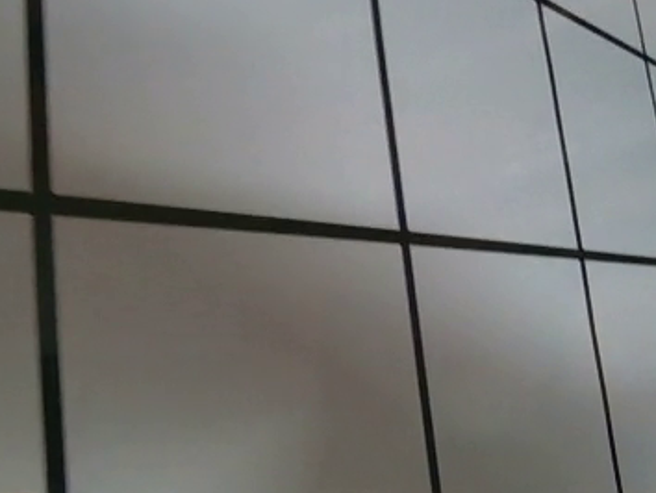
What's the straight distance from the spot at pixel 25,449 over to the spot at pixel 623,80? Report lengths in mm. Roughly 299 mm.
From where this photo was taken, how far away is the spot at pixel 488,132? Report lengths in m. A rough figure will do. Roughly 0.24 m.
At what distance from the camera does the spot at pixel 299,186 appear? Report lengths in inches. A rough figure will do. Roughly 7 in.
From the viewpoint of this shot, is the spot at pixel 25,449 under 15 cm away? Yes.
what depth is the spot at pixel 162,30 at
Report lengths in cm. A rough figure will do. Roughly 15 cm.
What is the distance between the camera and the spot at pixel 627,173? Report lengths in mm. Roughly 312 mm.
